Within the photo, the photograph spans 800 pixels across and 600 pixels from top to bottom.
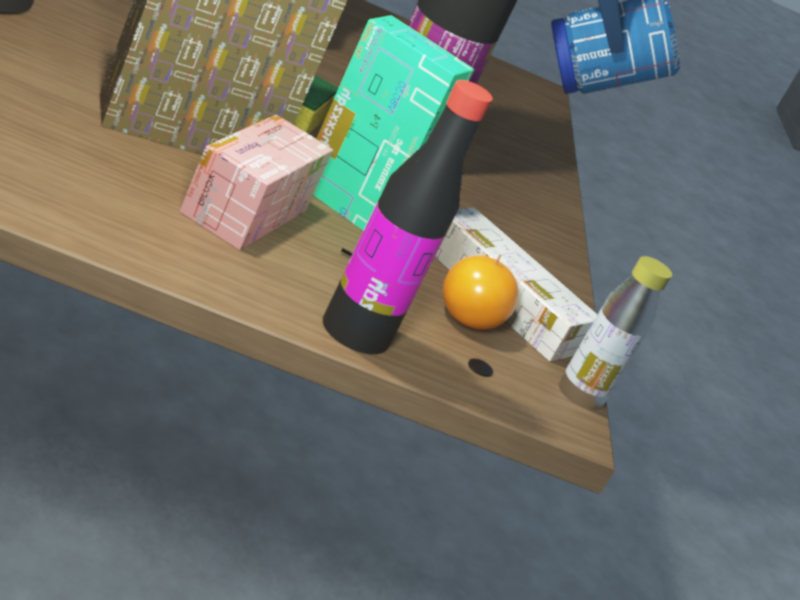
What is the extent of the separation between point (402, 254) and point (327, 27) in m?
0.273

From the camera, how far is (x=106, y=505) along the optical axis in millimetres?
1976

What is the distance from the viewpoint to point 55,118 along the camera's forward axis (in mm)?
1360

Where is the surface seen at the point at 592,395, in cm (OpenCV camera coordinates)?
(16.4, 8.1, 131.7)

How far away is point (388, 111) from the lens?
1382 mm

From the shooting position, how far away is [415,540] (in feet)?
7.166

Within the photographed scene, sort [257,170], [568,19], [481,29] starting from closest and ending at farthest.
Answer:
[257,170] < [481,29] < [568,19]

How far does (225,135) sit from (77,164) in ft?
0.513

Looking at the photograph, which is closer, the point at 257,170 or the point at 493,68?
the point at 257,170

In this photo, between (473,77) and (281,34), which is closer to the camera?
(281,34)

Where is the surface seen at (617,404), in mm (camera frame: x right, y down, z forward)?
(387, 186, 2759)

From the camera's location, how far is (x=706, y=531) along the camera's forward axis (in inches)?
99.53

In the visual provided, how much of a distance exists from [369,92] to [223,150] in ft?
0.546

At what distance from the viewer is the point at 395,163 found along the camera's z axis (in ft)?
4.565

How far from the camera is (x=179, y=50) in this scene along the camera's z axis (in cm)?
135.5

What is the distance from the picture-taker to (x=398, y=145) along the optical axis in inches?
54.54

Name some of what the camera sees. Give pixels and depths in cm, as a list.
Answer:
- bottle [615, 335]: 128.9 cm

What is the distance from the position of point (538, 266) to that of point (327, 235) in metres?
0.196
